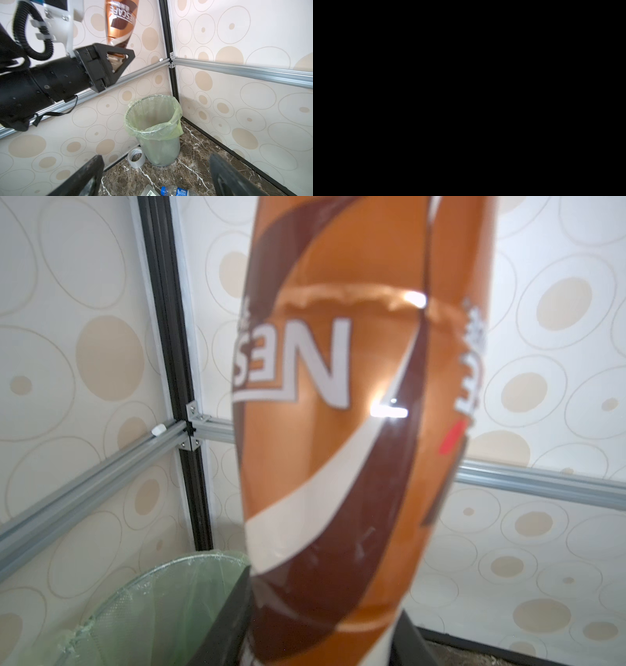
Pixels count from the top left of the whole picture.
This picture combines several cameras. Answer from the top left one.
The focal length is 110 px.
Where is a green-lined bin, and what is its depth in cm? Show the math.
Pixel: (159, 149)
Opposite edges: (128, 132), (182, 129)
Size in the image = sqrt((182 - 128)^2 + (132 - 129)^2) = 54 px
Real size: about 24.5 cm
Distance from the camera = focal length * real size / size in the image = 110 * 24.5 / 54 = 49.9 cm
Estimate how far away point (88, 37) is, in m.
0.449
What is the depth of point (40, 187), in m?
0.529
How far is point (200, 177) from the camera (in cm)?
51.0
